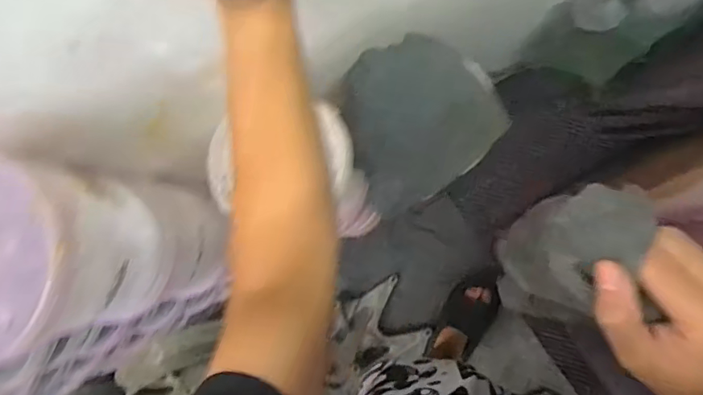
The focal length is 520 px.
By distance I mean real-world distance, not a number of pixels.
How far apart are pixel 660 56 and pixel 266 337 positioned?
3.446 ft

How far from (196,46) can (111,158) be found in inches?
6.31

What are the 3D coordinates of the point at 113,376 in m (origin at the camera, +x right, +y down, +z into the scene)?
(-0.589, 0.444, 1.285)

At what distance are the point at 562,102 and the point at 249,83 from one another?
1.00 meters

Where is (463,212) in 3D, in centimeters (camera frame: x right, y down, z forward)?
(29.1, 3.9, 136.7)

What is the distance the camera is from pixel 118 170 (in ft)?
1.75

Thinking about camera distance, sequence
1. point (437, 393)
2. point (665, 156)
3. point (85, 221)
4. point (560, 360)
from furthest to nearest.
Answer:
point (560, 360) → point (665, 156) → point (437, 393) → point (85, 221)

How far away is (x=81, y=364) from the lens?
2.770 ft

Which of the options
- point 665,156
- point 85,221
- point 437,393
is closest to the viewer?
point 85,221

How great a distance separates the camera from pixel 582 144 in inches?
47.58

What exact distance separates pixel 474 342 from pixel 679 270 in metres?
1.16

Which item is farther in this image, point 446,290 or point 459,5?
point 446,290

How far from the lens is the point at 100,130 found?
47.8 cm

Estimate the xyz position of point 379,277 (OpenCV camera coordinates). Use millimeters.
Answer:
(75, 215, 1410)

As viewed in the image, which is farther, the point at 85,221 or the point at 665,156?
the point at 665,156

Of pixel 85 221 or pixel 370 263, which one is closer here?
pixel 85 221

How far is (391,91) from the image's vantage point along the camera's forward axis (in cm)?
60.3

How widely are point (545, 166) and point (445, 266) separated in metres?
0.36

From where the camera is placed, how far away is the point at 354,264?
1397 mm

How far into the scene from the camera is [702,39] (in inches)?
41.40

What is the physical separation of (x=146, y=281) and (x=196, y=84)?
0.20 meters

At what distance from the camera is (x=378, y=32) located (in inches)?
25.72

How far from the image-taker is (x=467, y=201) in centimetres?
135.3
